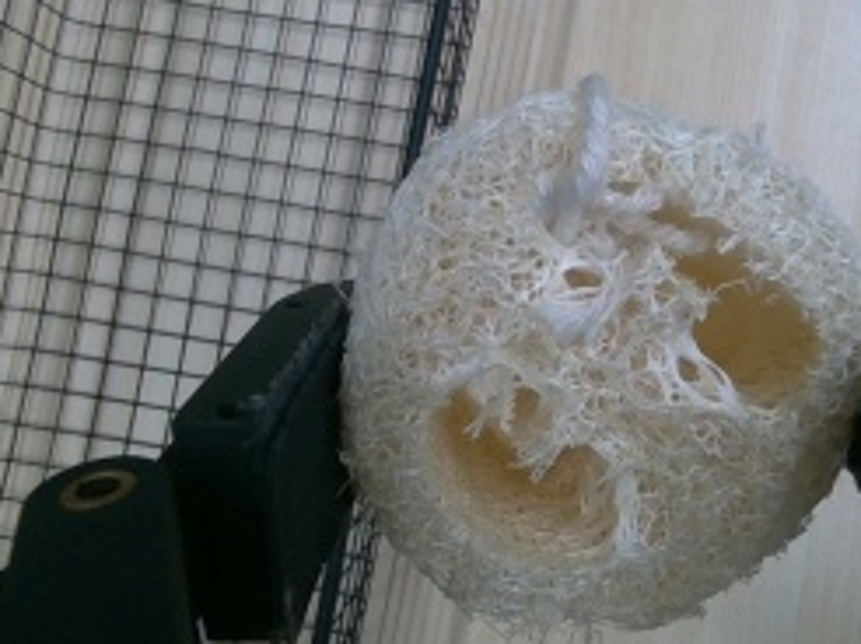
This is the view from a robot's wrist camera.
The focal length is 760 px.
1. Do you know how wide the loofah sponge is? In mm, please. Answer in JSON.
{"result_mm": 58}
2. how far away is the loofah sponge from the camera in this shot
In mm, please. Answer in JSON.
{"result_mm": 78}
